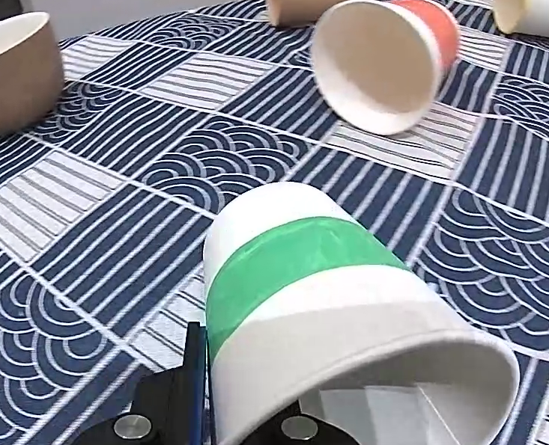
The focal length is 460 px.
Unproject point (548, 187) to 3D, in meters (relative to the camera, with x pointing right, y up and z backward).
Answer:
(0.147, 0.018, -0.214)

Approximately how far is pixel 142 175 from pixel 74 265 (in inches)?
2.69

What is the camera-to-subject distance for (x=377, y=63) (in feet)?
0.803

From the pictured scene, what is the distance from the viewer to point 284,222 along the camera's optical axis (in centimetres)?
12.2

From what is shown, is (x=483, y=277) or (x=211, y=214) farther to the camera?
(x=211, y=214)

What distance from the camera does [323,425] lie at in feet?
0.267

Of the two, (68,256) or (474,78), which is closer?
(68,256)

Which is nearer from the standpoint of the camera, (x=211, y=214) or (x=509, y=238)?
(x=509, y=238)

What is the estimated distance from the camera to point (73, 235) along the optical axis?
0.712 feet

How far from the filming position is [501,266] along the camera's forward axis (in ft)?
0.598

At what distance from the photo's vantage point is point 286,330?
89 mm

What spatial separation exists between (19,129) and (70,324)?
0.626ft

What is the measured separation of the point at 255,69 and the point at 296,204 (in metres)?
0.223

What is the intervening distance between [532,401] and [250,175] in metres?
0.171

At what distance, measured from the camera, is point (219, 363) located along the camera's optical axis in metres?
0.098

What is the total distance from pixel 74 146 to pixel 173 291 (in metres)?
0.149

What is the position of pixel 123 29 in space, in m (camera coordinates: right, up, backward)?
(-0.149, 0.198, -0.422)

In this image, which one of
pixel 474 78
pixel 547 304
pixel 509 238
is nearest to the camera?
pixel 547 304

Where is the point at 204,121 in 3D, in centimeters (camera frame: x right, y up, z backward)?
(-4.3, 6.3, -27.9)

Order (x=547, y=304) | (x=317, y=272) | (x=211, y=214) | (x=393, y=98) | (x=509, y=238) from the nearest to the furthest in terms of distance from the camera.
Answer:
(x=317, y=272), (x=547, y=304), (x=509, y=238), (x=211, y=214), (x=393, y=98)

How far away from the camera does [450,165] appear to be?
23.0 cm

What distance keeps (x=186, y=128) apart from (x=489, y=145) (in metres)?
0.182

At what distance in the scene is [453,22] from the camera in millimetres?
265
